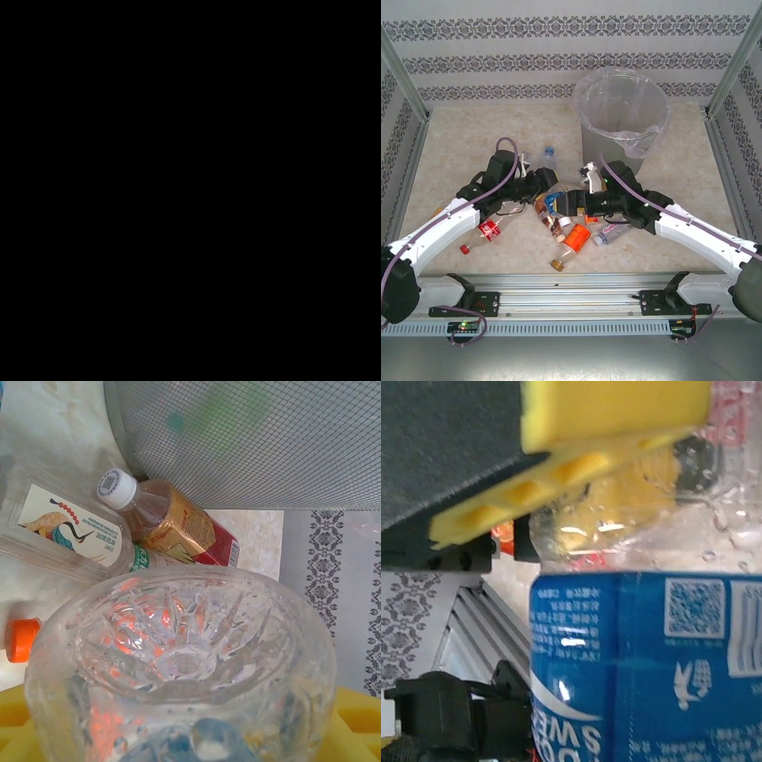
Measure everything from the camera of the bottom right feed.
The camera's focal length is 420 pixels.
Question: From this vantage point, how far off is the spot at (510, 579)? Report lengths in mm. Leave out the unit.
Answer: 585

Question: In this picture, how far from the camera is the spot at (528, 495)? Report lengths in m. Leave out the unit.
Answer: 0.09

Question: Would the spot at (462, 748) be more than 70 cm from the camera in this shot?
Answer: no

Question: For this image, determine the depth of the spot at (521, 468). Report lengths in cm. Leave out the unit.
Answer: 7

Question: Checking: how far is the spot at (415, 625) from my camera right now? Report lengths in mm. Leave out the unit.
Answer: 704

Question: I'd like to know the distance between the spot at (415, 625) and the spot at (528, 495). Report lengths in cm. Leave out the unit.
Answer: 67

